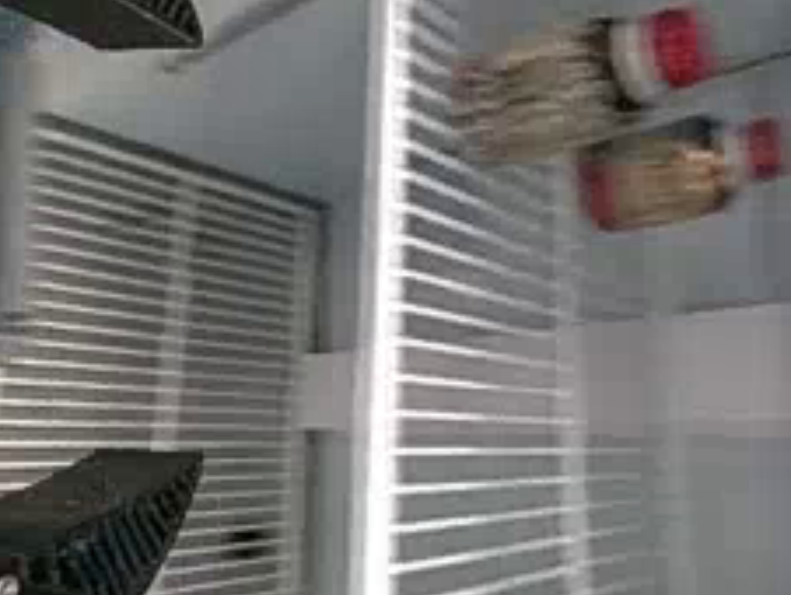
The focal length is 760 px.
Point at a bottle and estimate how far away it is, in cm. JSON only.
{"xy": [554, 92], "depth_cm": 37.8}
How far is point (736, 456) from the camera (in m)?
0.586
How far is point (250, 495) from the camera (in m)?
0.820
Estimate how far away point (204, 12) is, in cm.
52.6
